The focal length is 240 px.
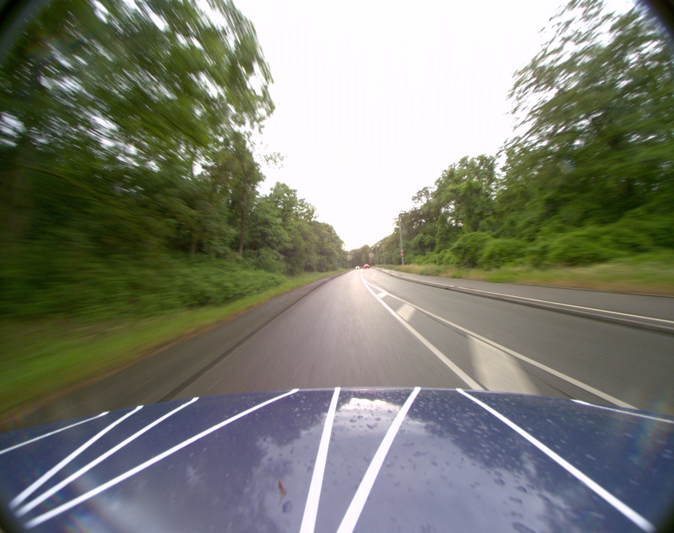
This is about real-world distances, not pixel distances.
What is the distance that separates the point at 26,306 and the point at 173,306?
3.23m

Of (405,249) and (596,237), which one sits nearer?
(596,237)

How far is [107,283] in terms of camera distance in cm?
748

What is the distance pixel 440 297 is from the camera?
1126 centimetres

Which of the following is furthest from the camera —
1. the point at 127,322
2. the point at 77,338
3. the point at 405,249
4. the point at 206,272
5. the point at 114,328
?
the point at 405,249

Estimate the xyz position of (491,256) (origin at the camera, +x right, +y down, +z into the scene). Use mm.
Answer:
(10988, -887, 17039)

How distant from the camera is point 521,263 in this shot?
1455cm

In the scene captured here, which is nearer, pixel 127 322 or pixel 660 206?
pixel 127 322

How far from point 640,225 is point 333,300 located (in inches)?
624

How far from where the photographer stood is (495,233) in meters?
21.0

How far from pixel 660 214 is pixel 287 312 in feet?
63.3

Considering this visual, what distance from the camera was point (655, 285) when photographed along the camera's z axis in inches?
282

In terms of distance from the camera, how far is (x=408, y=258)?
4891cm

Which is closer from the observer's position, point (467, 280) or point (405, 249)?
point (467, 280)

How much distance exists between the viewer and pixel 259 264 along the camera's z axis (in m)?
19.4

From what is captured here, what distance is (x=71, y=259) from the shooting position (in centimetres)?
616

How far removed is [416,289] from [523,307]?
7418 millimetres

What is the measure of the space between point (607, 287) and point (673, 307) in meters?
2.39

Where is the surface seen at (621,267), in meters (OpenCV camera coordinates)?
(10.02, -0.05, 8.38)

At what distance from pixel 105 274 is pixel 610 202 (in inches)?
1139

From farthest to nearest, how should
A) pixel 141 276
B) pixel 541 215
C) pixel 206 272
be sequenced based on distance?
pixel 541 215 > pixel 206 272 > pixel 141 276

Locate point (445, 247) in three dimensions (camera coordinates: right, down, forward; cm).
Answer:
(1861, -381, 4118)

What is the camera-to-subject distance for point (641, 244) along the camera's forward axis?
36.6 feet
